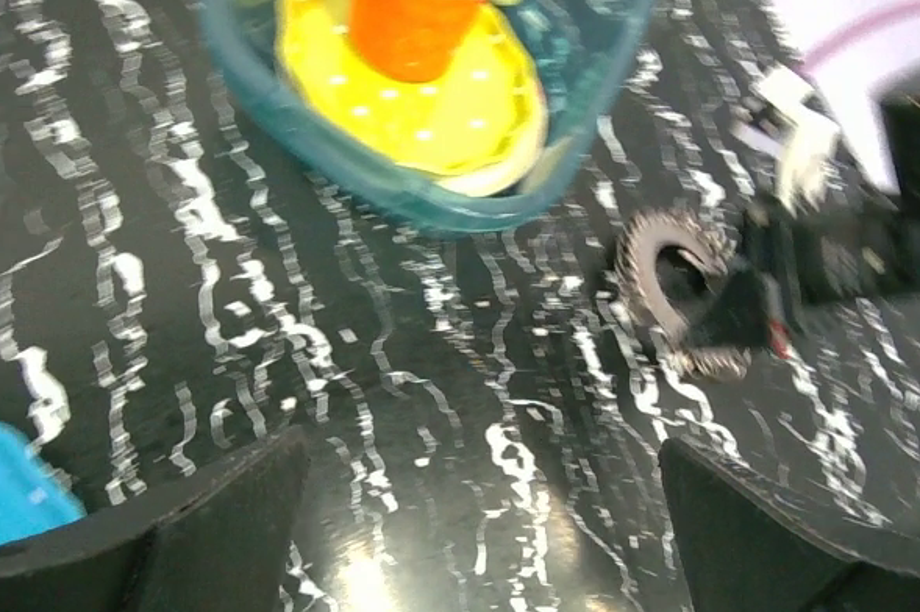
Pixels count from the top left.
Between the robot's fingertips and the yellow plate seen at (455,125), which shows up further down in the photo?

The robot's fingertips

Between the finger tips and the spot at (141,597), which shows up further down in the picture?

The spot at (141,597)

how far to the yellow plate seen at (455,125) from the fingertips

About 14.7 inches

